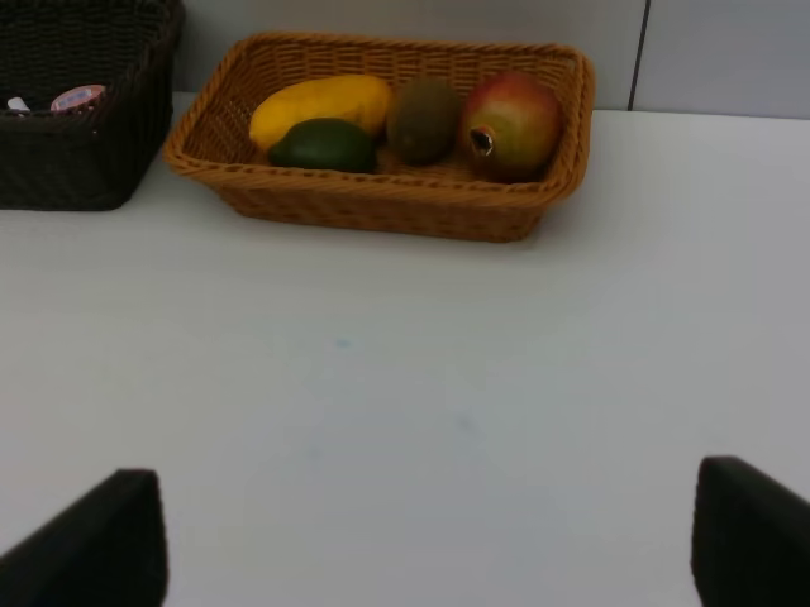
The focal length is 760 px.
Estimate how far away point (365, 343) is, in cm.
50.1
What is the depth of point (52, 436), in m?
0.47
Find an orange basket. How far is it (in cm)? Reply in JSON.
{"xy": [381, 204], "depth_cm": 53.9}
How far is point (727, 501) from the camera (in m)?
0.12
